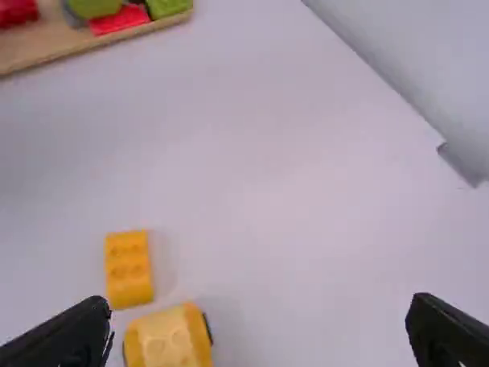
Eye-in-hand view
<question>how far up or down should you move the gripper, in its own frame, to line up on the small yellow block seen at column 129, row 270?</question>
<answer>down: 8.4 centimeters</answer>
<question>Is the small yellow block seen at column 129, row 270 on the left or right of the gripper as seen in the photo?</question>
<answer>left</answer>
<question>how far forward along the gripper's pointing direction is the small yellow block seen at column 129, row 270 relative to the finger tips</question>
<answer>12.3 centimeters</answer>
